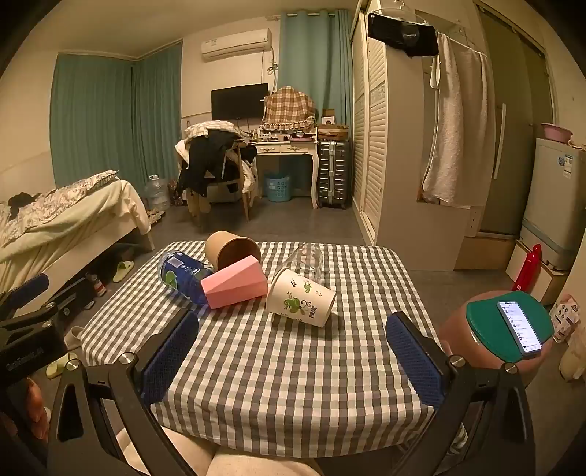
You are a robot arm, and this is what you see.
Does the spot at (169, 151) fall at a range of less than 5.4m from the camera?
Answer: Yep.
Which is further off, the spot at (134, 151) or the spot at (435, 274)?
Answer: The spot at (134, 151).
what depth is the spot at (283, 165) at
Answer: 2.54m.
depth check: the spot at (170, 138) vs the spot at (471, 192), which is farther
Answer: The spot at (170, 138).
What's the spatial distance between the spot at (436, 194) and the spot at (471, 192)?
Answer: 0.25m.
